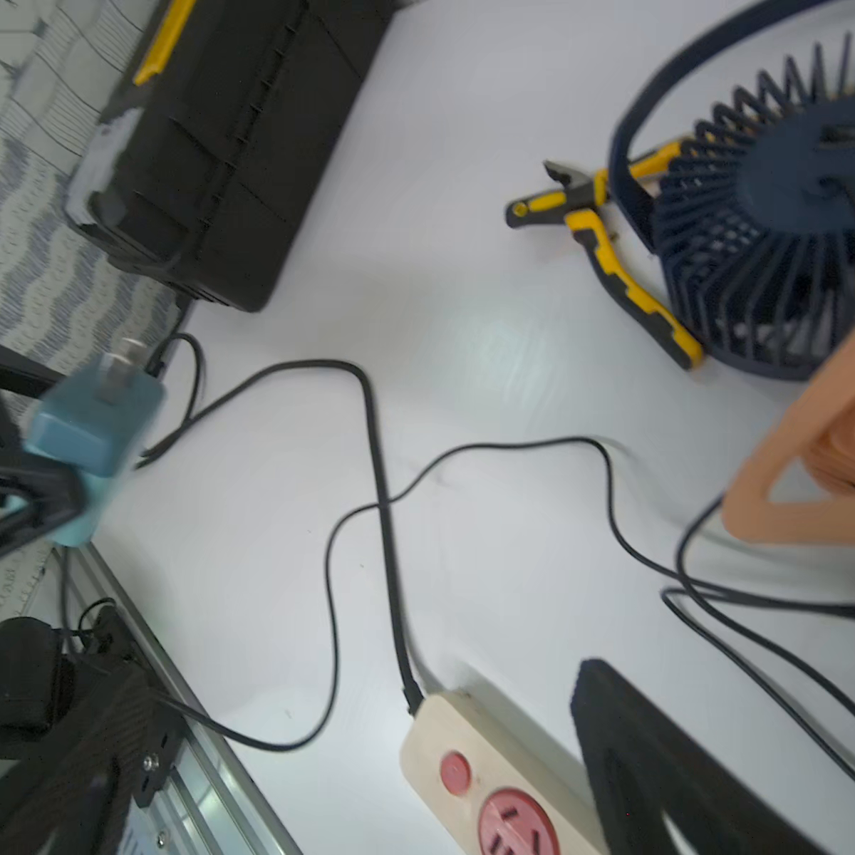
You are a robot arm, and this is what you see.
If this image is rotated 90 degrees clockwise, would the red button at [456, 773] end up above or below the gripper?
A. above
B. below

B

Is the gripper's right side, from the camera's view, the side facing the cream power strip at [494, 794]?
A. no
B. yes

B

